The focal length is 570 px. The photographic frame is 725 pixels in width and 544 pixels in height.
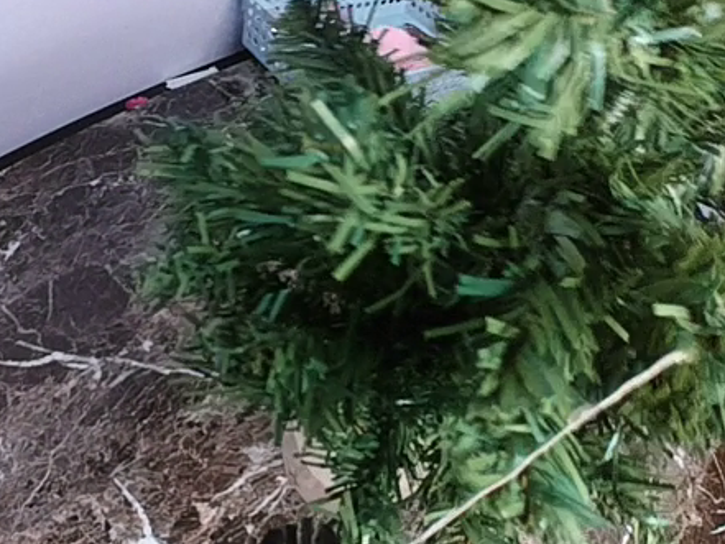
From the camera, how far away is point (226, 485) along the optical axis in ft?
1.105

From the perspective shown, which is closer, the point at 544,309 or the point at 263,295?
the point at 544,309

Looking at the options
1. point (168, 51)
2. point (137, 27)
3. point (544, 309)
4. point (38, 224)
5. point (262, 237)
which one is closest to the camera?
point (544, 309)

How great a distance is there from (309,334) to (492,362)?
0.161ft

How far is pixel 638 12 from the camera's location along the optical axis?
9.0cm

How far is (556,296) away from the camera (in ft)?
0.354

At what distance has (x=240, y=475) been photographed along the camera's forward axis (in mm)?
343

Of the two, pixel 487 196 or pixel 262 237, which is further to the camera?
pixel 262 237

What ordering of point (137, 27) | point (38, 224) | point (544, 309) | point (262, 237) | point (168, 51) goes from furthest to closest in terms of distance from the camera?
point (168, 51), point (137, 27), point (38, 224), point (262, 237), point (544, 309)

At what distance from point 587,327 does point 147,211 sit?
405 mm

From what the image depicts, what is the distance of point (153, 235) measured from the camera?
1.407ft

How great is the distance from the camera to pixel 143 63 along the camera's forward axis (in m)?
0.517

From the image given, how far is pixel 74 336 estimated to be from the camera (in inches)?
14.26

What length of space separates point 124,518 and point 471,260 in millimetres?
296

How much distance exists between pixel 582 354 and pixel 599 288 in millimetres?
14

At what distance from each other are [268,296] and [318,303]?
0.041ft

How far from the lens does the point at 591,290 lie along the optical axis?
109 millimetres

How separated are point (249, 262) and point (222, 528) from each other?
24.8 cm

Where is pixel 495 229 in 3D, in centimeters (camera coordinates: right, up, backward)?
(2.8, 0.9, -11.6)

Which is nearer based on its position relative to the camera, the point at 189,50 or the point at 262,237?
the point at 262,237

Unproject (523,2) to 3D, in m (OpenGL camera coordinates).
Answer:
(0.027, 0.043, -0.082)

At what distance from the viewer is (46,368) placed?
0.342m

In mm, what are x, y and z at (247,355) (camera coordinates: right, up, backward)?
(-29, -21, -140)
